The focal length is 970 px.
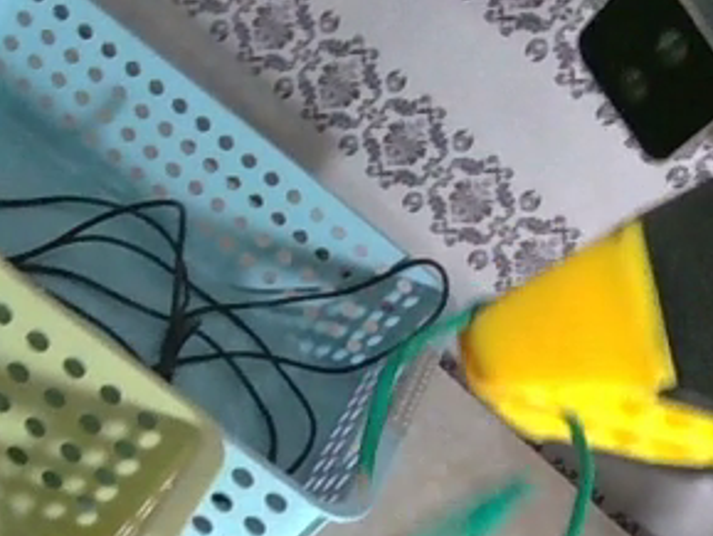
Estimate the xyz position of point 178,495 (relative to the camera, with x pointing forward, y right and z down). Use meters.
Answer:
(0.298, -0.054, 0.070)

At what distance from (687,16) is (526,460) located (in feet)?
1.370

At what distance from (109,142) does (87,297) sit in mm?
102

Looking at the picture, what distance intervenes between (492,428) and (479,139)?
0.624 ft

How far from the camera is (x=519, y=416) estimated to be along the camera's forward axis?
19.7 centimetres

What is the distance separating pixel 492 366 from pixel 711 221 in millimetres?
52

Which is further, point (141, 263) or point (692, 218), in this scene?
point (141, 263)

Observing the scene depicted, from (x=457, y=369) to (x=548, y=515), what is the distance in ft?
0.451

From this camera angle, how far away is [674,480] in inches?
25.97

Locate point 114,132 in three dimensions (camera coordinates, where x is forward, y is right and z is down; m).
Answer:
(0.530, -0.126, -0.070)

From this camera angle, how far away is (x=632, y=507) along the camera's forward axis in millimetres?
677

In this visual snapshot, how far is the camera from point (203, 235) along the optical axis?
538 millimetres

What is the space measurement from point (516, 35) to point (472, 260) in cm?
15.2

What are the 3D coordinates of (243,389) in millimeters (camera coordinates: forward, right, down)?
(488, -56, 61)

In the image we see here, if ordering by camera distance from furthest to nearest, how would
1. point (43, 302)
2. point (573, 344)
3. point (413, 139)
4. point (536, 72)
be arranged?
point (413, 139), point (536, 72), point (43, 302), point (573, 344)

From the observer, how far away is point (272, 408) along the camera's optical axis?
1.602 feet

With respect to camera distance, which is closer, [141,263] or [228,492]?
[228,492]

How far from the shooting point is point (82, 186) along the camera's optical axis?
532 millimetres

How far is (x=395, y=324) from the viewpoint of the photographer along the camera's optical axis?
52.5 centimetres

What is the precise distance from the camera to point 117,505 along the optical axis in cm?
34.8

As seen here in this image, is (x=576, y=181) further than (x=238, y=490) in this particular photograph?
Yes

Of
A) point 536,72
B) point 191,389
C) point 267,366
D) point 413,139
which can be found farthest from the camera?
point 413,139

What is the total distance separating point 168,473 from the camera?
0.329 m
